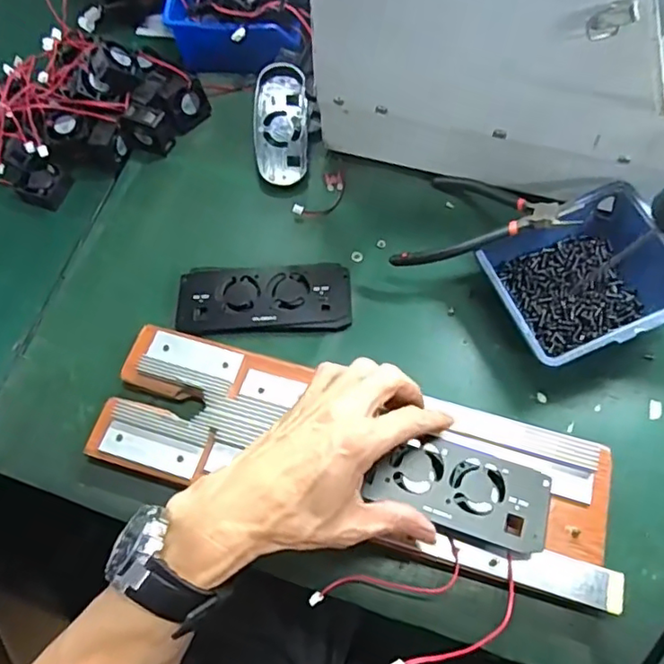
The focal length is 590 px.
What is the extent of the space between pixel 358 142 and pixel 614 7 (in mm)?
232

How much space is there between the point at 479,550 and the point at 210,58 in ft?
1.725

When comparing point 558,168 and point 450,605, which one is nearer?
point 450,605

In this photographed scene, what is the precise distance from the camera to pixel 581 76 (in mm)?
408

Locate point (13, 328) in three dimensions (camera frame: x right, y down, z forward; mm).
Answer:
(-277, -3, 511)

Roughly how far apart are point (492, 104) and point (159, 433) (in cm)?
35.9

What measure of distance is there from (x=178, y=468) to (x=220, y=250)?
206 mm

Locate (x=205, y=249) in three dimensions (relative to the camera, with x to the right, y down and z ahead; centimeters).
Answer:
(-11.7, -7.6, 54.3)

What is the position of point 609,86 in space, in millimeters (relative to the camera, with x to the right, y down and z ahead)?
(193, -171, 409)

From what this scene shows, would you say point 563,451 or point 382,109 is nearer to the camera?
point 563,451

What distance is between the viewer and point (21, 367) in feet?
1.628

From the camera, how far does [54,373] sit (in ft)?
1.612

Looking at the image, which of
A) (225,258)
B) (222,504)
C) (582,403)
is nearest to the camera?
(222,504)

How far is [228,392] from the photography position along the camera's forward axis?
1.487 feet

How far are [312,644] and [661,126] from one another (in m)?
0.494

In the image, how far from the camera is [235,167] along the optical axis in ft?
1.893

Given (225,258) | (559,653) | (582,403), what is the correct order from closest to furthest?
(559,653)
(582,403)
(225,258)

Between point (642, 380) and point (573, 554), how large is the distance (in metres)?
0.161

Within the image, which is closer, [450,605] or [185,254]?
[450,605]

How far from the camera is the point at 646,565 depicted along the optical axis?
0.414 metres

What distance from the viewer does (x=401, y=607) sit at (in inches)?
16.25

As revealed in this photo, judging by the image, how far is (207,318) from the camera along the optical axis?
49.4 cm

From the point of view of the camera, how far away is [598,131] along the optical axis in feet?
1.472
